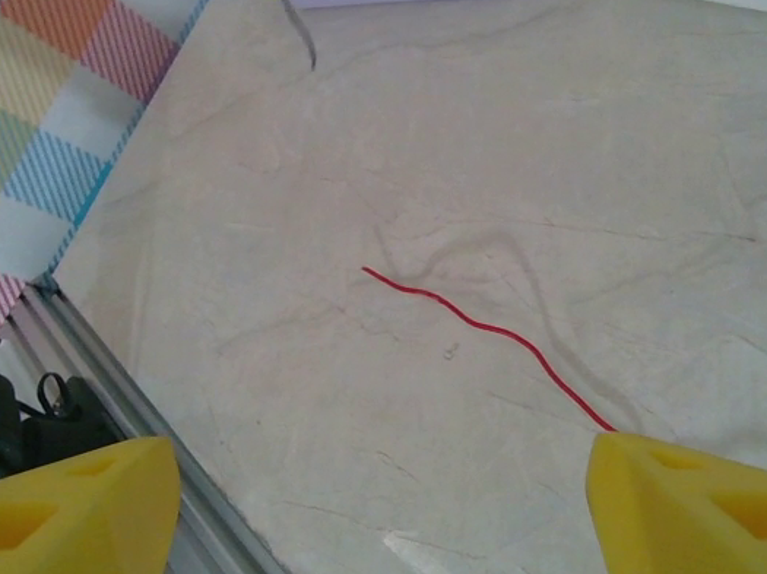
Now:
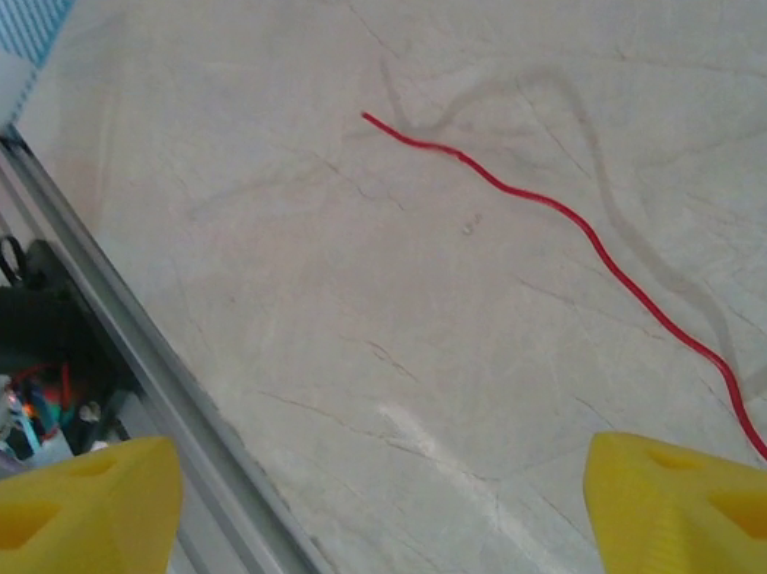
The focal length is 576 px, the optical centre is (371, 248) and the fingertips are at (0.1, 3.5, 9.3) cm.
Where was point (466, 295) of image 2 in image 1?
[451, 407]
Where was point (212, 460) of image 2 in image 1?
[242, 568]
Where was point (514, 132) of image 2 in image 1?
[479, 279]
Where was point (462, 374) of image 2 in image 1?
[452, 472]
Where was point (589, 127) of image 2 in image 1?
[532, 275]
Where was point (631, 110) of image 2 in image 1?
[560, 262]
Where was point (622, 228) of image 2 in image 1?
[562, 350]
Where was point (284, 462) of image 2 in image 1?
[308, 562]
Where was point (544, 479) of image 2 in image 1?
[521, 553]
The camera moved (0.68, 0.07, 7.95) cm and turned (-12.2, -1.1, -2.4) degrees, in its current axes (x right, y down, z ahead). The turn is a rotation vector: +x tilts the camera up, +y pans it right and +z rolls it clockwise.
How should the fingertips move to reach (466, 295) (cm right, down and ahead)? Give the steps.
Same point in image 1: (451, 407)
Lens distortion: small
Without the rotation = (451, 407) rotated by (12.2, 1.1, 2.4) degrees = (455, 284)
Disparity in x = 455 - 466 = -11 px
Pixels from centre = 455 - 371 = 84 px
Depth = (focal length · move right - pixels from centre · move ahead) / disparity = (576 · 0.68 - 84 · 7.95) / (-11) = (391.68 - 667.8) / (-11) = -276.12 / (-11) = 25.1 cm
Right of the camera = (x - centre x) · depth / focal length = (466 - 371) · 25.1 / 576 = 4.1 cm
Down from the camera = (y - centre y) · depth / focal length = (295 - 248) · 25.1 / 576 = 2.0 cm
Offset = (right, down, depth) - fingertips = (4.1, 2.0, 25.1) - (0.1, 3.5, 9.3) = (4.0, -1.5, 15.8) cm
Would closing now pinch that exact spot? no
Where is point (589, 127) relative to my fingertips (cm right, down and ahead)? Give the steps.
Same point in image 1: (532, 275)
Lens distortion: small
Without the rotation = (532, 275) rotated by (12.2, 1.1, 2.4) degrees = (547, 158)
Disparity in x = 547 - 589 = -42 px
Pixels from centre = 547 - 371 = 176 px
Depth = (focal length · move right - pixels from centre · move ahead) / disparity = (576 · 0.68 - 176 · 7.95) / (-42) = (391.68 - 1399.2) / (-42) = -1007.52 / (-42) = 24.0 cm
Right of the camera = (x - centre x) · depth / focal length = (589 - 371) · 24.0 / 576 = 9.1 cm
Down from the camera = (y - centre y) · depth / focal length = (127 - 248) · 24.0 / 576 = -5.0 cm
Offset = (right, down, depth) - fingertips = (9.1, -5.0, 24.0) - (0.1, 3.5, 9.3) = (9.0, -8.5, 14.7) cm
Would closing now pinch that exact spot? no
